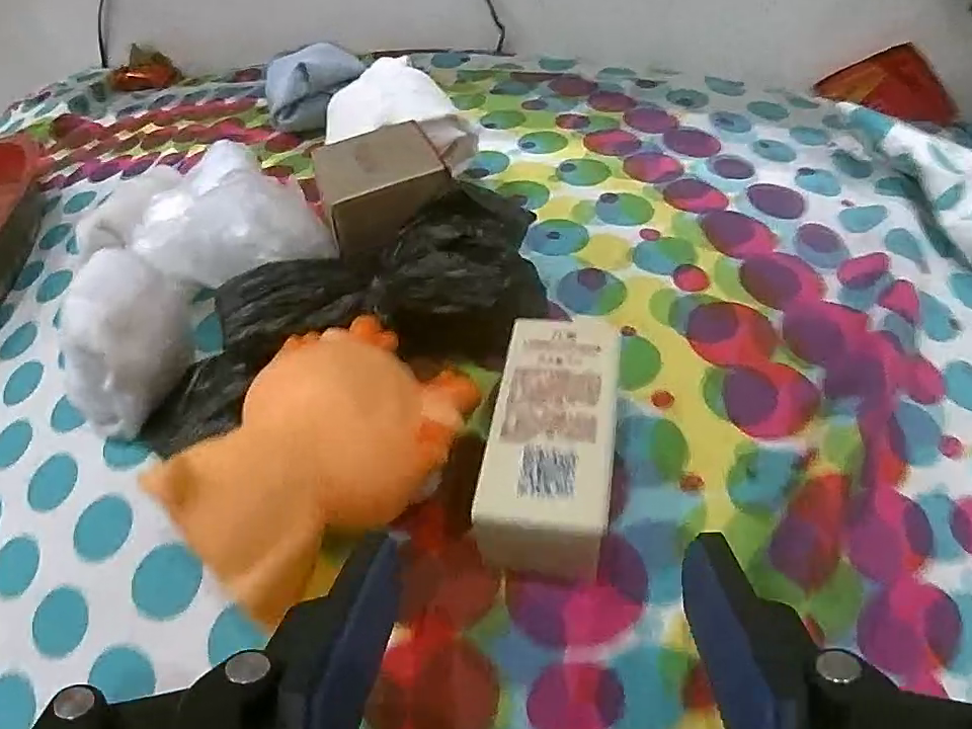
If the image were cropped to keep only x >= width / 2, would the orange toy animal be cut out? yes
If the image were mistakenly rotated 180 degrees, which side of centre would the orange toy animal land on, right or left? right
